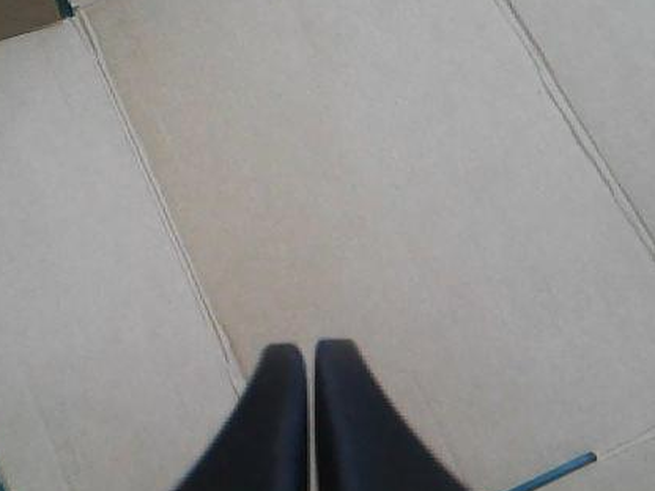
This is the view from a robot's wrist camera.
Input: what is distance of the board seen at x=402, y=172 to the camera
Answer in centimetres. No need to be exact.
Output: 34 centimetres
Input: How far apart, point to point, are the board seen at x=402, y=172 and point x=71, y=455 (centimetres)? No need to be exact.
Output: 19 centimetres
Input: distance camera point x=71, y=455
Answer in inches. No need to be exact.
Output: 14 inches
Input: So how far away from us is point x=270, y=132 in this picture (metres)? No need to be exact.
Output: 0.35 metres
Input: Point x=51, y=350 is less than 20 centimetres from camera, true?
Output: no
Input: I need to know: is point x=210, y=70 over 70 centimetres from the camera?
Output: no
